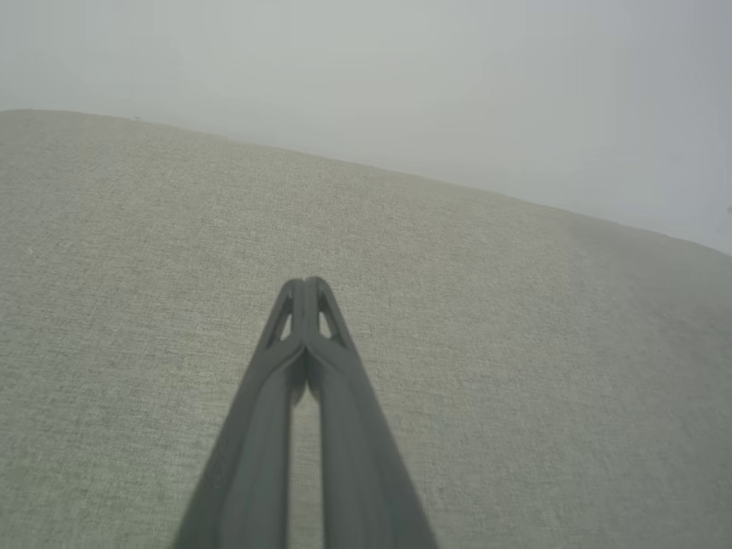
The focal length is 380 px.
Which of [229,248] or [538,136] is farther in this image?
[538,136]

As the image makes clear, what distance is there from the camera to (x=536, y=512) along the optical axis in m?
0.206

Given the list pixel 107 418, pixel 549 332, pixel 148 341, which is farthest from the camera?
pixel 549 332

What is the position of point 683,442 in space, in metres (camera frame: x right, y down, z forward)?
(0.211, 0.112, 0.266)

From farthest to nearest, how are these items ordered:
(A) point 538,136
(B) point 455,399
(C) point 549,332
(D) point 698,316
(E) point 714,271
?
(A) point 538,136 → (E) point 714,271 → (D) point 698,316 → (C) point 549,332 → (B) point 455,399

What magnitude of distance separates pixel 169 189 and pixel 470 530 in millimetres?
319

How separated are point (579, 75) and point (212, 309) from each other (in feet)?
2.090

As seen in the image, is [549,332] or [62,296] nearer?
[62,296]

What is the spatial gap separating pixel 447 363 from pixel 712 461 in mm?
190

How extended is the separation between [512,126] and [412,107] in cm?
16.8

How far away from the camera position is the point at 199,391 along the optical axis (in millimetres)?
189

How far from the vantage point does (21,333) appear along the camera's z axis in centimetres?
17.9

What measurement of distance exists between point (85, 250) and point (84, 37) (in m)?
0.476

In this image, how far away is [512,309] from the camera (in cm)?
31.0

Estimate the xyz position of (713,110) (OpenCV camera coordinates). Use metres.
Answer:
(0.568, -0.268, 0.637)

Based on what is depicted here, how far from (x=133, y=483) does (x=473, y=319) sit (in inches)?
9.13

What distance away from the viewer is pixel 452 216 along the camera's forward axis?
0.405m

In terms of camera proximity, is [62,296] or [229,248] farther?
[229,248]

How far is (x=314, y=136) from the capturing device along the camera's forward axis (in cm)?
60.8

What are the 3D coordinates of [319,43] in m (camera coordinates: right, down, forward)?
(-0.066, -0.333, 0.521)

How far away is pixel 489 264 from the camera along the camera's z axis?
0.348m

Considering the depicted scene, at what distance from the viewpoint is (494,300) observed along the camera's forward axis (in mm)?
310

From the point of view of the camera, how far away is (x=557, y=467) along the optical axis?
0.226m
